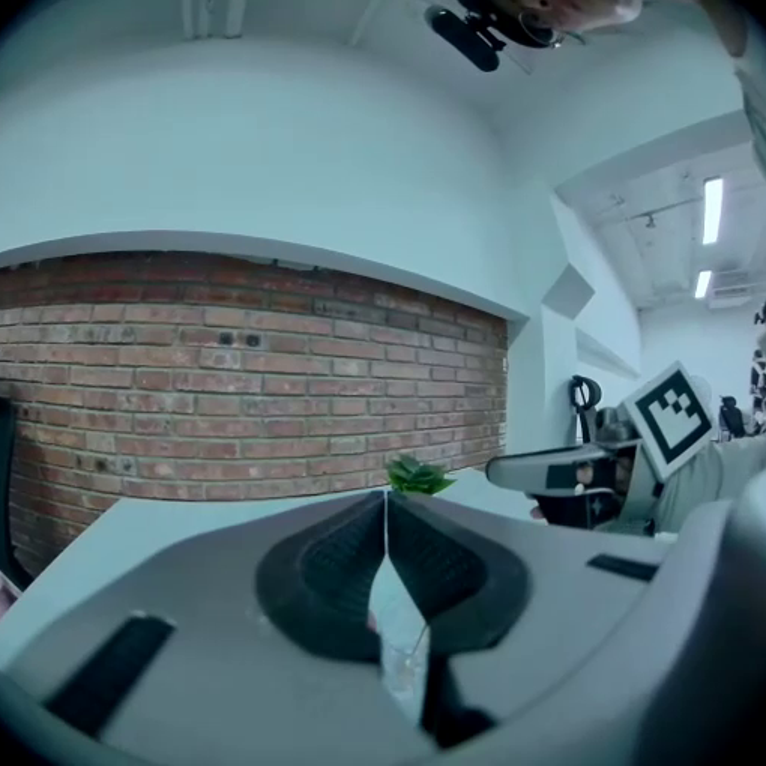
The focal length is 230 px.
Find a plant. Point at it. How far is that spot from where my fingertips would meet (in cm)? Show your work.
Where the fingertips would meet: pixel (403, 484), depth: about 11.0 cm
Plant: pixel (410, 476), depth: about 47.8 cm
Ahead = object depth - fingertip depth = 47.8 - 11.0 = 36.8 cm
Right of the fingertips: about 4.2 cm
Down from the fingertips: about 16.1 cm
Distance = sqrt(ahead^2 + right^2 + down^2) = sqrt(36.8^2 + 4.2^2 + 16.1^2) = 40.4 cm
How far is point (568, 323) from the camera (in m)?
1.004
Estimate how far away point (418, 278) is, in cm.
66.4
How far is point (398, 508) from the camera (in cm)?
9.0
